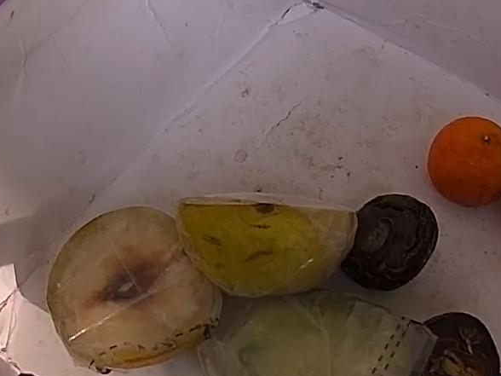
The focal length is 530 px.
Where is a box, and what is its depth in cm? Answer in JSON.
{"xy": [274, 8], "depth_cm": 25.8}
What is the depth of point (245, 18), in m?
0.247
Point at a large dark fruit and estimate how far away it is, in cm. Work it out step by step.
Pixel: (398, 231)
Edge pixels: (377, 290), (407, 195)
Size in pixels = sqrt((407 - 377)^2 + (290 - 195)^2) = 100 px
Actual size ≈ 3.7 cm
Depth = focal length * actual size / size in pixels = 530 * 3.7 / 100 = 19.6 cm
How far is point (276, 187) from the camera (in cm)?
22.4
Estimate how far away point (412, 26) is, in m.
0.238
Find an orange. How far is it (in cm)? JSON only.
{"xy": [474, 159], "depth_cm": 19.1}
